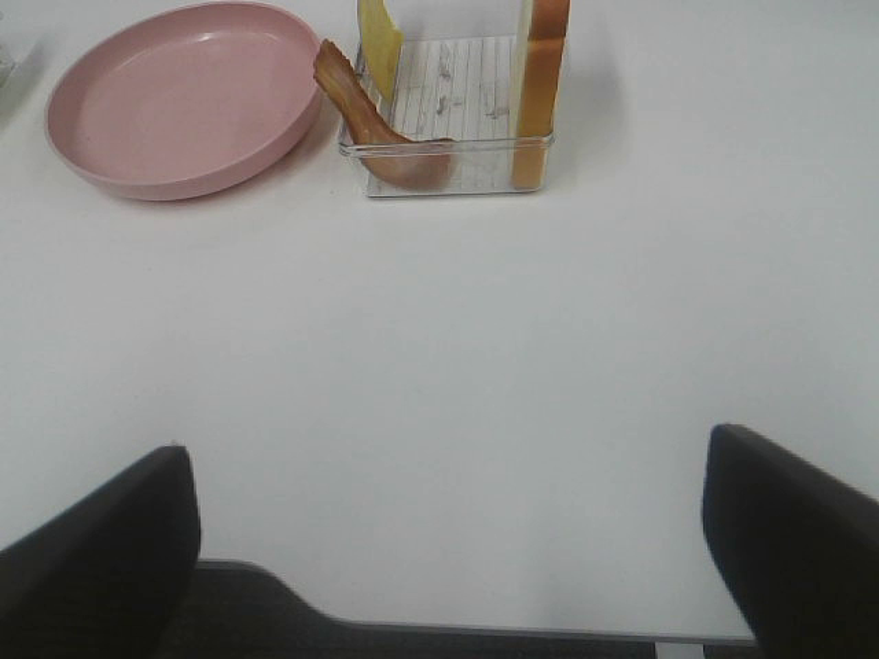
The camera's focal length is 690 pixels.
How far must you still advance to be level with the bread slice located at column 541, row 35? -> 281 millimeters.
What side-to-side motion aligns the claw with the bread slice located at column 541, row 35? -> 58 millimeters to the right.
